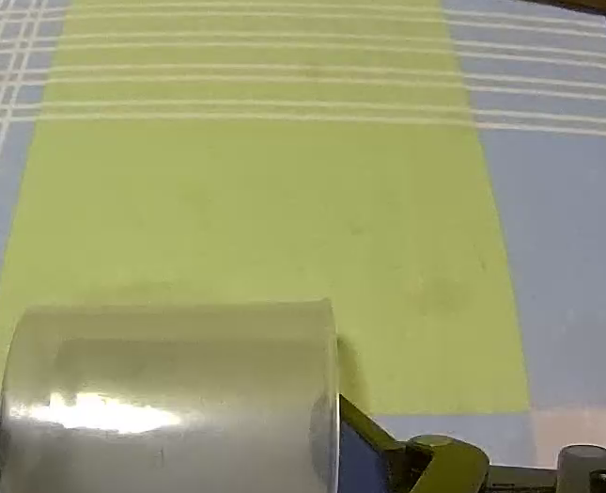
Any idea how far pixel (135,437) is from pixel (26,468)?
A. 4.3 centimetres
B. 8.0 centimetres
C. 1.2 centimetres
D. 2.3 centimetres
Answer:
D. 2.3 centimetres
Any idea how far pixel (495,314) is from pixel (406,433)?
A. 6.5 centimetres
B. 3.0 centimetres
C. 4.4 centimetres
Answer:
C. 4.4 centimetres
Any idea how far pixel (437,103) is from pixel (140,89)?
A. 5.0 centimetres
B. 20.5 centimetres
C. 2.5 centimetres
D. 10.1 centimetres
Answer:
D. 10.1 centimetres
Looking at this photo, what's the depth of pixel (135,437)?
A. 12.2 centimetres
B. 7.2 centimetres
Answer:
A. 12.2 centimetres
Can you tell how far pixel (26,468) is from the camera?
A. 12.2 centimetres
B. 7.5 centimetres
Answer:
A. 12.2 centimetres
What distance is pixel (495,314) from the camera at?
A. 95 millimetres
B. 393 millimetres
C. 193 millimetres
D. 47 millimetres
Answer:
C. 193 millimetres
